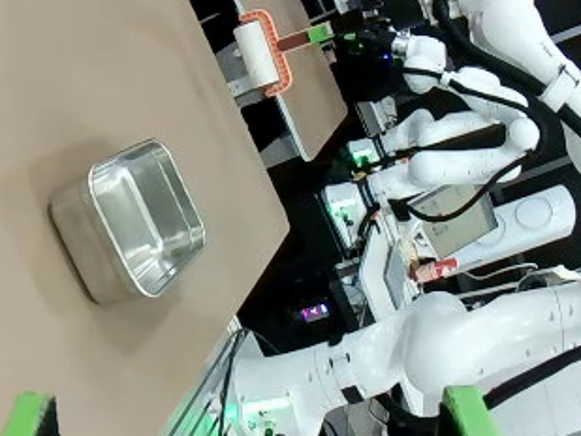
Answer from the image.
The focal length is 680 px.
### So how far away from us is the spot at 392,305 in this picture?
about 242.0 cm

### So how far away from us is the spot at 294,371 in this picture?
about 108.4 cm

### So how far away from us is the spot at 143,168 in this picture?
about 70.3 cm

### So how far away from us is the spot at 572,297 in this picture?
about 94.6 cm

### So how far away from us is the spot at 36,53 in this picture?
about 63.2 cm

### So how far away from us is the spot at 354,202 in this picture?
about 226.1 cm

